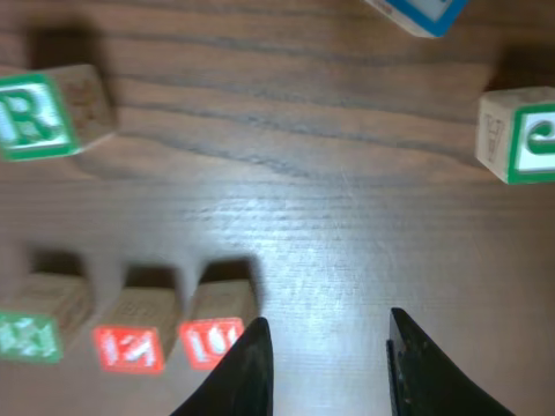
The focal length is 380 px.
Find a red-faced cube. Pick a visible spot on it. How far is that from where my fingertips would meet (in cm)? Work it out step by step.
Where the fingertips would meet: pixel (318, 344), depth ≈ 9.5 cm
Red-faced cube: pixel (223, 310), depth ≈ 18.1 cm
Ahead = object depth - fingertip depth = 18.1 - 9.5 = 8.6 cm
Right of the fingertips ≈ -4.6 cm
Down from the fingertips ≈ 1.6 cm
Total distance = √(ahead² + right² + down²) = √(8.6² + (-4.6)² + 1.6²) = 9.9 cm
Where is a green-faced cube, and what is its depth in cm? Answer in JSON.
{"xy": [537, 119], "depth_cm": 13.4}
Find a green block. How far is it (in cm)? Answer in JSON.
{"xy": [26, 341], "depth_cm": 18.0}
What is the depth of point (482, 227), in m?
0.19
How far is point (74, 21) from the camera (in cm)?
14.8
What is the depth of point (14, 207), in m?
0.18
